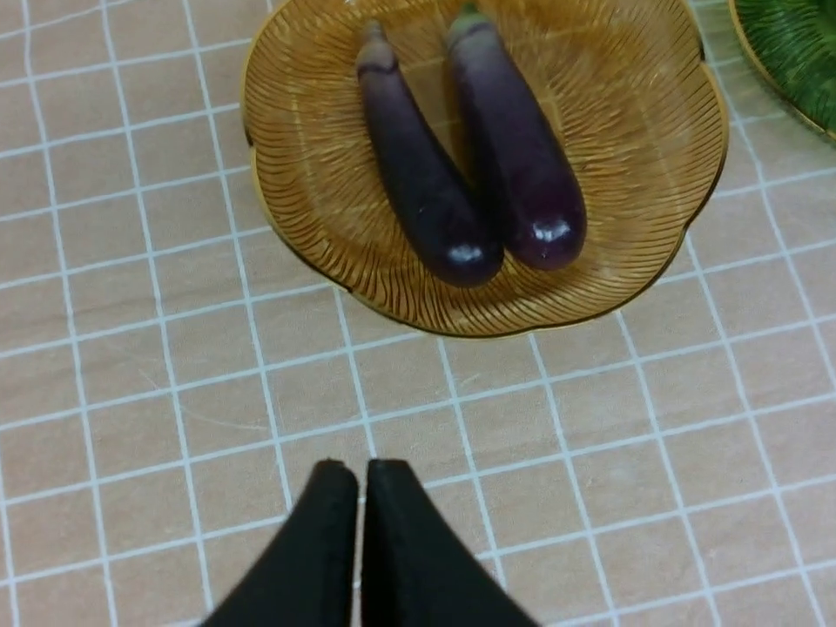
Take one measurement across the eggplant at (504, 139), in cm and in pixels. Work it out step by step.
Physical size ≈ 4.1 cm
Edges: (471, 157), (546, 119)
Size in pixels = √((546 − 471)² + (157 − 119)²) = 84 px
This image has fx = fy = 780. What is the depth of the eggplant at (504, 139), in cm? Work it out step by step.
Distance = focal length × physical size / size in pixels = 780 × 4.1 / 84 = 38.1 cm
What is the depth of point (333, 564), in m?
0.09
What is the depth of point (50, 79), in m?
0.46
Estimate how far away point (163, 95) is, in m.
0.46
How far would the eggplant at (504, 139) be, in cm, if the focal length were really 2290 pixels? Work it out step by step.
Distance = focal length × physical size / size in pixels = 2290 × 4.1 / 84 = 111.8 cm
